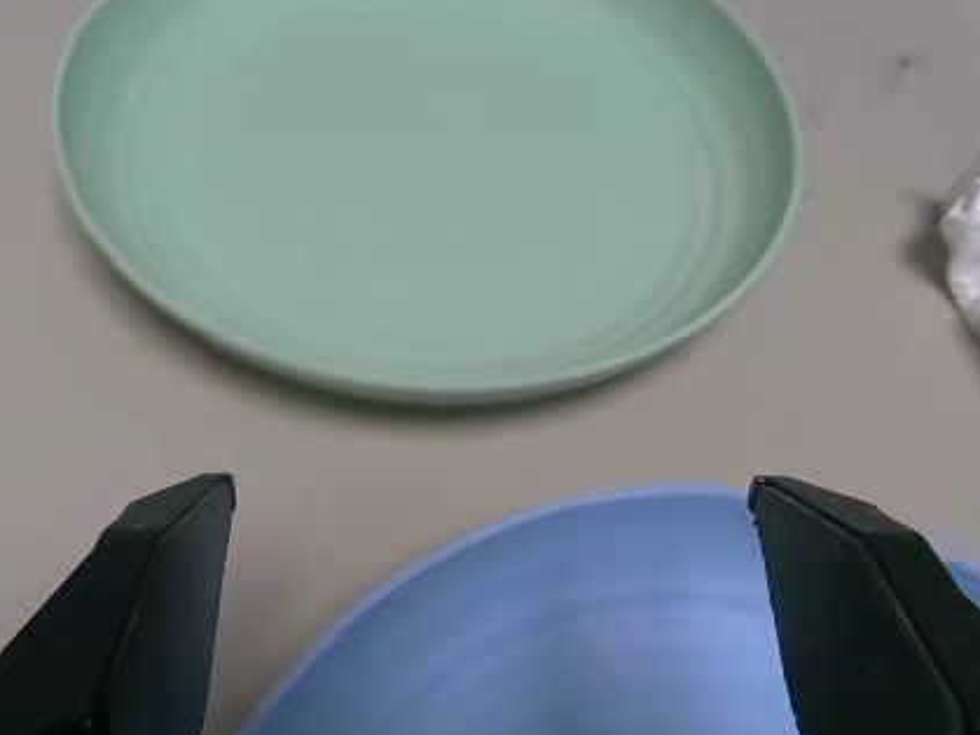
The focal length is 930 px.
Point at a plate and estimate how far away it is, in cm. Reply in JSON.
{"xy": [419, 146], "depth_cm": 26.6}
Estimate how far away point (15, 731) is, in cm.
7.5
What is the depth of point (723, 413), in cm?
23.0
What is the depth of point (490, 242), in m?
0.246
